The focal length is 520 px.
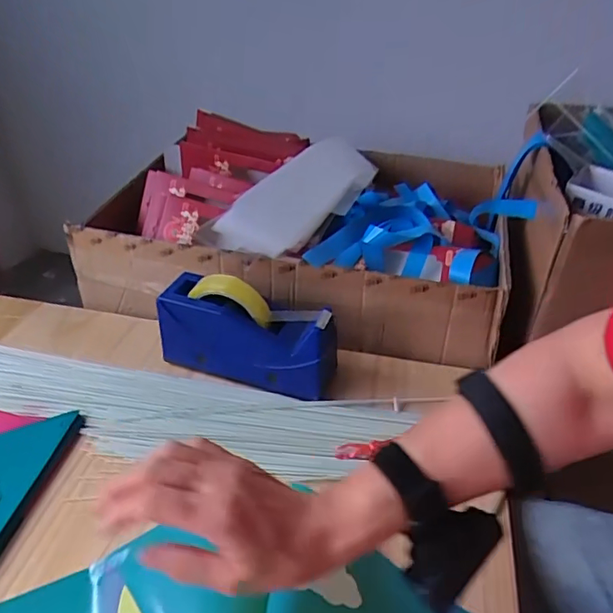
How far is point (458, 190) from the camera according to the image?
1.01 metres

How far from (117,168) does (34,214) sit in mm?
421

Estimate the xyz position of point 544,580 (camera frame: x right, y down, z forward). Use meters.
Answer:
(0.218, 0.252, 0.480)

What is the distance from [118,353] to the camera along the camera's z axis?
0.67 metres

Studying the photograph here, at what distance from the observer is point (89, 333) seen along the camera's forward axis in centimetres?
69.2

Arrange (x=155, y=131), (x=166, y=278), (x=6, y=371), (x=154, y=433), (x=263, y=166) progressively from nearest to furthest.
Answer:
(x=154, y=433) → (x=6, y=371) → (x=166, y=278) → (x=263, y=166) → (x=155, y=131)

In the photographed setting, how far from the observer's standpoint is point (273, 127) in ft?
3.29

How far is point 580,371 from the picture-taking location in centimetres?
32.0

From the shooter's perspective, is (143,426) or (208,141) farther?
(208,141)

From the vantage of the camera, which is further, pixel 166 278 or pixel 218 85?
pixel 218 85

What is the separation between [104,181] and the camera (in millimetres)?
1488

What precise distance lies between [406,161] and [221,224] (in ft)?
1.46

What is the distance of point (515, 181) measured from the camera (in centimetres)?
77.0

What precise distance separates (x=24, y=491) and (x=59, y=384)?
0.14 meters

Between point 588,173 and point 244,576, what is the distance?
64.9cm

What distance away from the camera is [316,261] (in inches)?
26.03

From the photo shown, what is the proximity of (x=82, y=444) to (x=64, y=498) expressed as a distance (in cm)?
6.2

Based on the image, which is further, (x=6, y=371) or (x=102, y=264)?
(x=102, y=264)

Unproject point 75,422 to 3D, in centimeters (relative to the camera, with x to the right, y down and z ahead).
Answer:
(-24.8, 12.5, 56.0)

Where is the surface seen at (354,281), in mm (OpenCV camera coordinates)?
(58, -31, 633)

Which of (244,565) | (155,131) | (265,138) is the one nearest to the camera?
(244,565)

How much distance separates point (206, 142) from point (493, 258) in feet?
1.85

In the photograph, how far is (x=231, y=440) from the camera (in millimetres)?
550
